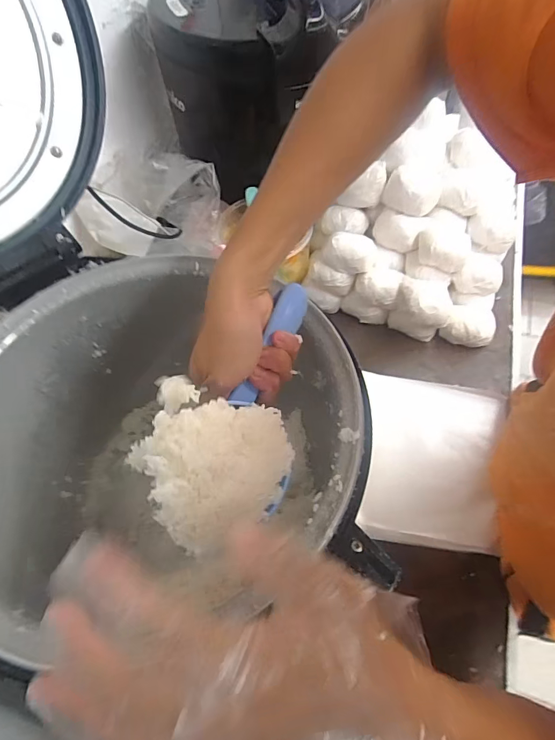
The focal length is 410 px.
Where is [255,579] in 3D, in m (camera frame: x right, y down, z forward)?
(-0.010, 0.101, 0.197)

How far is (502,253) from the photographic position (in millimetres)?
756

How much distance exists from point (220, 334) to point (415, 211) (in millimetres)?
570

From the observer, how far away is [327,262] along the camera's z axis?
2.354 feet

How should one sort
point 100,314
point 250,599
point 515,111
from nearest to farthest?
point 250,599 → point 515,111 → point 100,314

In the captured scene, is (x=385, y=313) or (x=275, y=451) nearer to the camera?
(x=275, y=451)

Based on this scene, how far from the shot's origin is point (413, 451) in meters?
0.646

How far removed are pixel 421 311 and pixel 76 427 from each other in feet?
1.807

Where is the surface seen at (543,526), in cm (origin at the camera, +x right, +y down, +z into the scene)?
(25.3, 14.9, 38.8)

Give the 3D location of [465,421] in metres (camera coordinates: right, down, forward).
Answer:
(0.304, 0.084, 0.661)

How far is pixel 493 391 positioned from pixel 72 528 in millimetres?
656

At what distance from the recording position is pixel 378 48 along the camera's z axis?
28.2 cm

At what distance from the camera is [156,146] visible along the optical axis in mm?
944

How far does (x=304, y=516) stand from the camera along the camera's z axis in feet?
1.474

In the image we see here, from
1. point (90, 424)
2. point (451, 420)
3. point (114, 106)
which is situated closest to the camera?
point (90, 424)

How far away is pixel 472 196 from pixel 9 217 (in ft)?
2.289

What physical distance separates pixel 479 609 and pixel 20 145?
0.749 metres

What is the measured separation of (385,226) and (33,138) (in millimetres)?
560

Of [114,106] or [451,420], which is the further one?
[114,106]

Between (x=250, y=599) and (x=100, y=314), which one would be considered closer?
(x=250, y=599)

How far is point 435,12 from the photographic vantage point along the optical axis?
0.883ft

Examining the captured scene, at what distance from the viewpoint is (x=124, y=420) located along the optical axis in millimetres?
562

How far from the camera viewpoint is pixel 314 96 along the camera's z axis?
29.4 centimetres
